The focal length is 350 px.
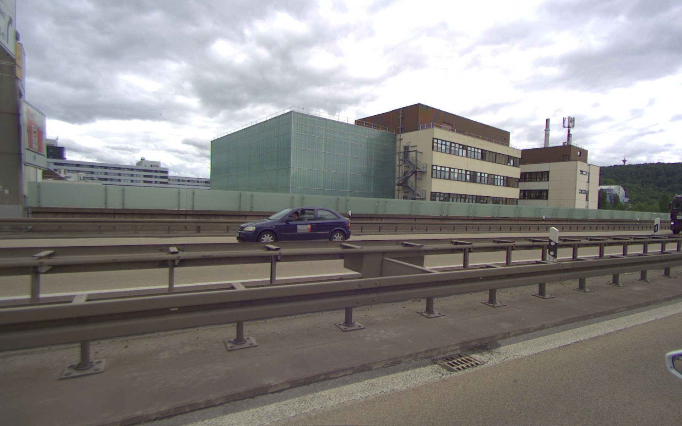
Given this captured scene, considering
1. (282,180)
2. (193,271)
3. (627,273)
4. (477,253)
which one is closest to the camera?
(193,271)

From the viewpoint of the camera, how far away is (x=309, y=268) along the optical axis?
7.30m

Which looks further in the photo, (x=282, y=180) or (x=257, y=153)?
(x=257, y=153)

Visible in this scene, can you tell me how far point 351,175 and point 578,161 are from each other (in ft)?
179

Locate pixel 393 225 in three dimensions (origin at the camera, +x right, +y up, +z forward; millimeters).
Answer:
(3377, -651, 23973)

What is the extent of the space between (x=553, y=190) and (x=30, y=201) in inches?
3473

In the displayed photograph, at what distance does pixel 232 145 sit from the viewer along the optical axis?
6612cm

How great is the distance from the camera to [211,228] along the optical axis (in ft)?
58.8

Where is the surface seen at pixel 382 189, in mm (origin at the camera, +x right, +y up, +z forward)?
(6780, 4511, 61471)

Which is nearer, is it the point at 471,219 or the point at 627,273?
the point at 627,273

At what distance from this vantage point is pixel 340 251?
5.92 m

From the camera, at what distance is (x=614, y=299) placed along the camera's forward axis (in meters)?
6.04

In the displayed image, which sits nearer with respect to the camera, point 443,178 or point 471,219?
point 471,219

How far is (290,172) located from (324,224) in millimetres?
38624

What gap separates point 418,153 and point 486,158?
1712 cm

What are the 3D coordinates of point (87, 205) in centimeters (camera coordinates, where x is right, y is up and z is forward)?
(-1134, 44, 1551)

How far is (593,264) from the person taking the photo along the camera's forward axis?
6569mm

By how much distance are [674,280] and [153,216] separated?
1778 centimetres

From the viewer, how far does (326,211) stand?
13051mm

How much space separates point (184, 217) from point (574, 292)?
15286 mm

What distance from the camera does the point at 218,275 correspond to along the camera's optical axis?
249 inches

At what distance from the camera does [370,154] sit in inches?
2349

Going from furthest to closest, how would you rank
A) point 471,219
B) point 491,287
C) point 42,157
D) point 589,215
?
point 589,215 > point 471,219 > point 42,157 > point 491,287
